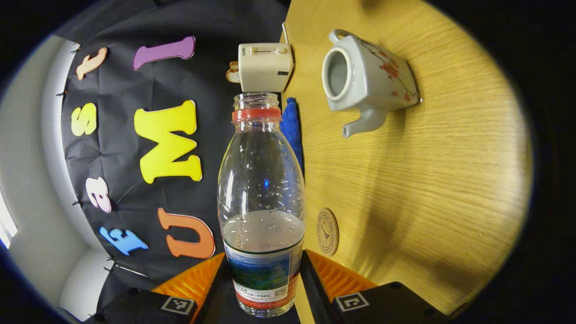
Along the camera's viewing axis, the spot at pixel (152, 92) is 0.51 m out.
The spot at pixel (183, 231) appears at a camera distance of 0.61 m.
From the look of it, the spot at pixel (189, 167) is 0.58 m from the camera.
